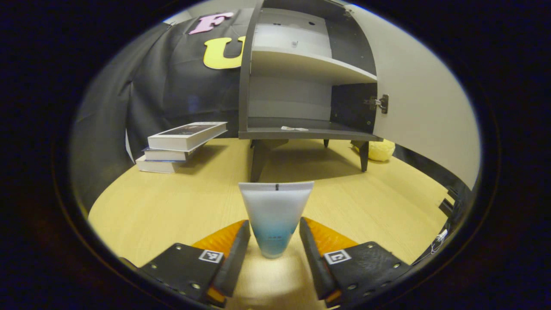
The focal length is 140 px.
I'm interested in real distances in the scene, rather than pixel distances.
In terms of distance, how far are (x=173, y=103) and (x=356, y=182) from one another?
1.04 m

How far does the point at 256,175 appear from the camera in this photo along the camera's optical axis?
0.33 metres

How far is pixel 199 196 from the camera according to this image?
0.905ft

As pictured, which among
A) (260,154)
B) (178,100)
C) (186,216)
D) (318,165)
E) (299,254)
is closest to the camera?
(299,254)

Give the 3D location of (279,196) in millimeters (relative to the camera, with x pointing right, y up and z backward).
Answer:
(3, -29, -85)

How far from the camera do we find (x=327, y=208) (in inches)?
9.72

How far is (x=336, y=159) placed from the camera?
1.609ft

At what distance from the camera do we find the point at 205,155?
517 millimetres

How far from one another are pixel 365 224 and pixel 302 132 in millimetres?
246

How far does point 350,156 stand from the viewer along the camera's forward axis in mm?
535

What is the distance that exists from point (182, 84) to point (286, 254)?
101.2 cm

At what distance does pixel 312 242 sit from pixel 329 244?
0.047 feet

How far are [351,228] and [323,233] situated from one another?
0.480 ft

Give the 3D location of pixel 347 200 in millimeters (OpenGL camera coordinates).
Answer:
(163, -111, -266)

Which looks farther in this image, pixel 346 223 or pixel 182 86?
pixel 182 86

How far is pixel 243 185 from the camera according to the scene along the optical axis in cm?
8.5

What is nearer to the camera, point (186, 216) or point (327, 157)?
point (186, 216)

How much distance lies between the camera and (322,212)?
0.771ft

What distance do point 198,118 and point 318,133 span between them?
29.64 inches

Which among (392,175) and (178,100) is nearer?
(392,175)

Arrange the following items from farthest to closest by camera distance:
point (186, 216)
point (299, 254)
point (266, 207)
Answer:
point (186, 216) > point (299, 254) > point (266, 207)

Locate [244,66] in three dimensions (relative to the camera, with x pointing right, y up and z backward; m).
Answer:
(-0.059, 0.198, -0.209)

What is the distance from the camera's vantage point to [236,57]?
61.9cm
